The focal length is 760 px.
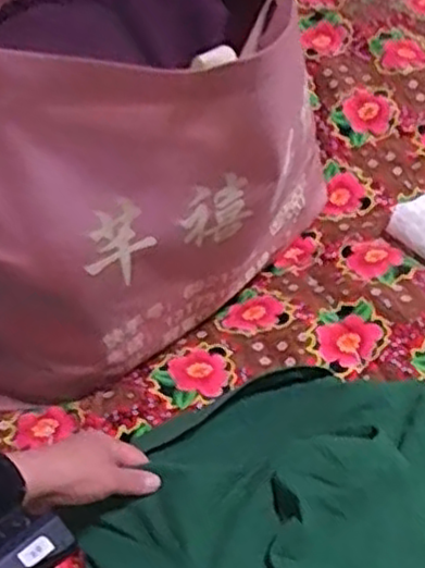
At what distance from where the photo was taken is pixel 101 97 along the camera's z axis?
0.519 m

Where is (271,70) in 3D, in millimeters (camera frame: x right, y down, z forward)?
(40, -137, 536)

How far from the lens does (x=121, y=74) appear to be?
49.9 cm

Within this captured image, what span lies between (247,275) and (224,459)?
231mm

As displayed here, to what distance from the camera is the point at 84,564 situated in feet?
1.938

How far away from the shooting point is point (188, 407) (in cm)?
67.9

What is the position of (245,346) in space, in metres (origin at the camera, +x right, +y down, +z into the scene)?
(0.032, 0.062, 0.734)

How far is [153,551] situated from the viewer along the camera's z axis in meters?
0.571

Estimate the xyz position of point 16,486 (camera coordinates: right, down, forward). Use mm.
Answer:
(-132, 137, 505)

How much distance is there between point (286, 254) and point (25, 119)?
37.4 cm

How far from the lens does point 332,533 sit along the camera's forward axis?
557mm

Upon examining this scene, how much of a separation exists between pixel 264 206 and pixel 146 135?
0.141 metres

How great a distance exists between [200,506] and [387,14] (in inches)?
26.01

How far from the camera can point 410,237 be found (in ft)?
2.522

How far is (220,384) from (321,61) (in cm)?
44.4

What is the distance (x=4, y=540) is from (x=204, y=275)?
297 mm

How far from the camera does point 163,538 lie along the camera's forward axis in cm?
57.3

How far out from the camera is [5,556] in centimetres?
47.7
